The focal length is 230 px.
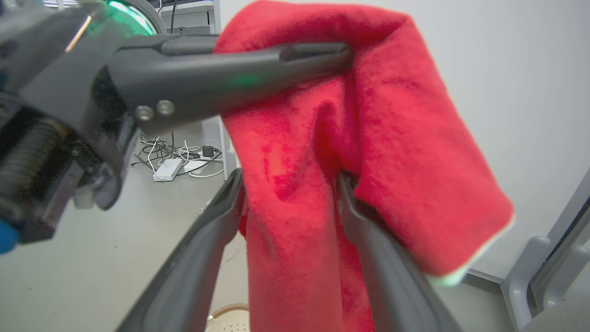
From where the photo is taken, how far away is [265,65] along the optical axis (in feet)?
0.21

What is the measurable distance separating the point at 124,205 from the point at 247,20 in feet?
3.83

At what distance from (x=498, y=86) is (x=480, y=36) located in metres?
0.11

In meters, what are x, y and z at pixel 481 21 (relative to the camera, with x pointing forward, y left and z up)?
(0.423, -0.373, 0.285)

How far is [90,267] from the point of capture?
67.9cm

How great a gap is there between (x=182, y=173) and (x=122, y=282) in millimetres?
657

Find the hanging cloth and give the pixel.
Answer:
[295,193]

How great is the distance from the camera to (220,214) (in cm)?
7.7

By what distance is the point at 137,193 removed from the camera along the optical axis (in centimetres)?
104.8

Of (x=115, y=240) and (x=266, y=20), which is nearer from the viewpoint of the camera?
(x=266, y=20)

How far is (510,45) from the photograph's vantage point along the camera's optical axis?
16.37 inches

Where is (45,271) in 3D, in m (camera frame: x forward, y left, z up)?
(0.658, 0.778, -0.333)

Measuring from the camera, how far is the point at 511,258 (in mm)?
554

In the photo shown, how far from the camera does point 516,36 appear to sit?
0.41 metres

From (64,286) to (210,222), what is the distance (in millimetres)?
904

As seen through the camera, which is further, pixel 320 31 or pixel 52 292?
pixel 52 292

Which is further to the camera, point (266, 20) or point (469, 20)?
point (469, 20)

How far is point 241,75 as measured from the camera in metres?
0.06
